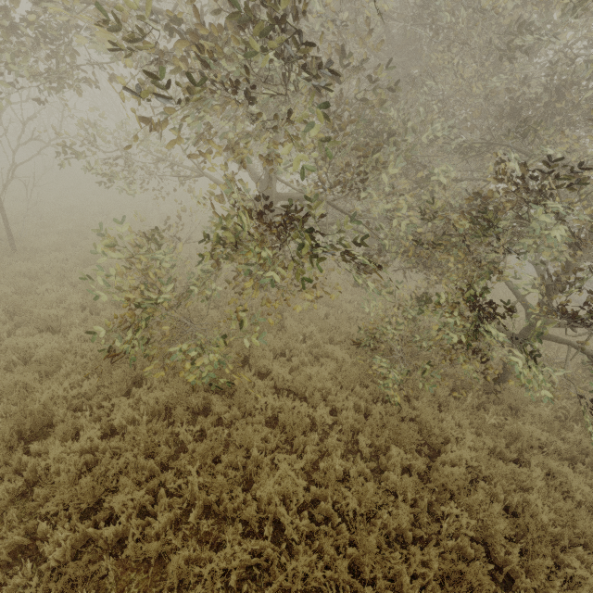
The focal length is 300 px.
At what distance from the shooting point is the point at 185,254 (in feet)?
39.9

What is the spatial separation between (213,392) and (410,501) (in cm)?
439

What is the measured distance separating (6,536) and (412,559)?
569 centimetres

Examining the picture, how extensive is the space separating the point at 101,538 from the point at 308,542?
9.82 feet

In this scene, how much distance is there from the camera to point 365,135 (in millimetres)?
6613

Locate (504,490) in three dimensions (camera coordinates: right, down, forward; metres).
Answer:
(3.89, 3.63, 5.54)

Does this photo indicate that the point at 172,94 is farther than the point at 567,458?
Yes

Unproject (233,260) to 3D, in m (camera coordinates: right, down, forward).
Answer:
(-1.08, -0.61, 5.03)

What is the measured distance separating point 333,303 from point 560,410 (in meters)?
6.42

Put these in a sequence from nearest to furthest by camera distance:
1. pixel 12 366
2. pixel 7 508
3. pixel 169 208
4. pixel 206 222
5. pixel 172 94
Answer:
pixel 7 508
pixel 12 366
pixel 172 94
pixel 206 222
pixel 169 208

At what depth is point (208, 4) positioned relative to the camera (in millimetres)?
5832

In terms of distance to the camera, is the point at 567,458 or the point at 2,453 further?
the point at 567,458

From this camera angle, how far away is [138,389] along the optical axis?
6059mm

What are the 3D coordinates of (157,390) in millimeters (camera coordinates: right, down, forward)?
(-2862, 1943, 6125)

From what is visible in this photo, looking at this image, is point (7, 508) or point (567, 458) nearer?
point (7, 508)

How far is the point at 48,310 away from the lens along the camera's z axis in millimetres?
7449

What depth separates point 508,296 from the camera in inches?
473

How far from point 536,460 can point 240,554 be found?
570cm

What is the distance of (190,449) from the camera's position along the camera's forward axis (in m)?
5.28

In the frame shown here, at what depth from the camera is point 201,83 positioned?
9.08 feet

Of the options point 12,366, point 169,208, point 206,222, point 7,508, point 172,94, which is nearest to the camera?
point 7,508

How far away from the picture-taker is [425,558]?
420cm

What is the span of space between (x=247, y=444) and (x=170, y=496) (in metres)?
1.48
